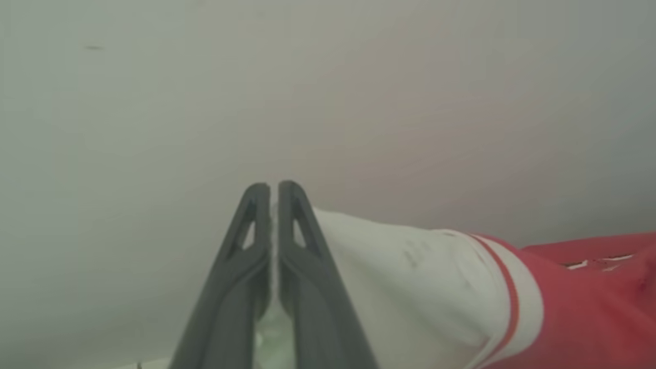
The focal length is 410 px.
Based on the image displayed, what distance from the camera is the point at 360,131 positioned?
34.5cm

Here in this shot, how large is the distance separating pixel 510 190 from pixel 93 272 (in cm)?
41.0

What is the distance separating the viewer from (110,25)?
25.8cm

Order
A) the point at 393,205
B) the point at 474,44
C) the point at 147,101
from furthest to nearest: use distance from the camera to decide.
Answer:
the point at 393,205, the point at 474,44, the point at 147,101

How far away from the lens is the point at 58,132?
28.5cm

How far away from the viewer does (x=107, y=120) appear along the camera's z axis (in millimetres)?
289

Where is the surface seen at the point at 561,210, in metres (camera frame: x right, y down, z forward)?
(0.248, 0.027, 0.455)

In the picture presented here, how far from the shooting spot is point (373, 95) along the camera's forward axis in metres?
0.331

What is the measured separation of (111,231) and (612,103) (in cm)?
47.5

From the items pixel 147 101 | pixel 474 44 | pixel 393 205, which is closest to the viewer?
pixel 147 101

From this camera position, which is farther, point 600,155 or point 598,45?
point 600,155

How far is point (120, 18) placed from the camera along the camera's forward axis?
0.257 metres

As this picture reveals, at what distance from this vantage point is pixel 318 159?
350mm

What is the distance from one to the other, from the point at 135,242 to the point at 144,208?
0.038 metres

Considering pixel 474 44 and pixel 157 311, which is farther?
pixel 157 311

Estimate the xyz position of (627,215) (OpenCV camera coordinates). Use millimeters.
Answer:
(340, 35, 486)

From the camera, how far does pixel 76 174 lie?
304 mm

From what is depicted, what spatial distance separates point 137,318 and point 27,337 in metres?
0.110

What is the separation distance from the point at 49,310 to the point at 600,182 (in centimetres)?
57.3

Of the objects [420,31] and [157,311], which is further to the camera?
[157,311]

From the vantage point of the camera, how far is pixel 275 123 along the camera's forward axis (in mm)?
324

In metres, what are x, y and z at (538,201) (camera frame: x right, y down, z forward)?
(0.216, 0.018, 0.440)

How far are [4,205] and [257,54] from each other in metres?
0.241
